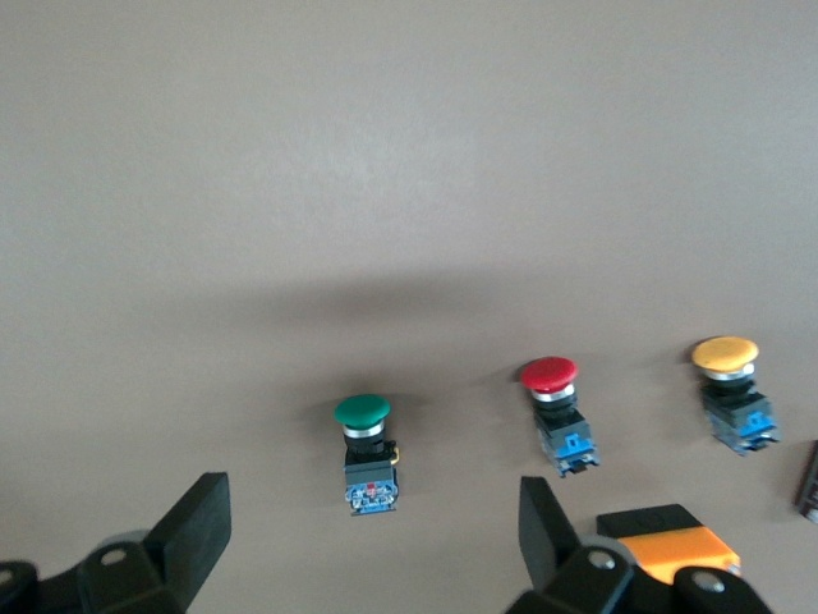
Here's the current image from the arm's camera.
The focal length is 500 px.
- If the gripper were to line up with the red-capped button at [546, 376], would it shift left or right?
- Pretty sure it's right.
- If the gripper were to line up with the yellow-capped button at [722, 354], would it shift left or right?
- Pretty sure it's right.
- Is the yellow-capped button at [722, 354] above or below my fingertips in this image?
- In the image, the yellow-capped button at [722, 354] is above the fingertips.
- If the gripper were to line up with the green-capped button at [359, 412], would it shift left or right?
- Pretty sure it's left.
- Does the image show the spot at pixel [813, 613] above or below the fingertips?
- In the image, the spot at pixel [813, 613] is below the fingertips.
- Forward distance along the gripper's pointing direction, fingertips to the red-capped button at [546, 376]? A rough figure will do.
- That'd be 18 cm.
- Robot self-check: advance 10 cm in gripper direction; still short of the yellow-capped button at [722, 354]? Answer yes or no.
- yes
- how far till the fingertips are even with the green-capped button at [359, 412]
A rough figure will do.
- Roughly 18 cm ahead of the tips.
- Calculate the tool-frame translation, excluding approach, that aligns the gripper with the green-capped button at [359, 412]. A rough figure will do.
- The gripper should go 2 cm left and 3 cm down.
